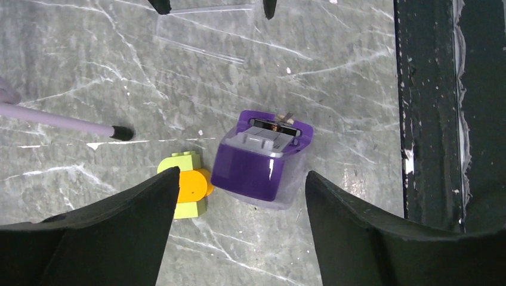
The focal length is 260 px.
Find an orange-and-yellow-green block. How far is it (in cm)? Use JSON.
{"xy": [196, 187], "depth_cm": 31.6}
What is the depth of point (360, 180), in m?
0.321
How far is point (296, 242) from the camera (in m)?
0.330
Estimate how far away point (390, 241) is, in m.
0.060
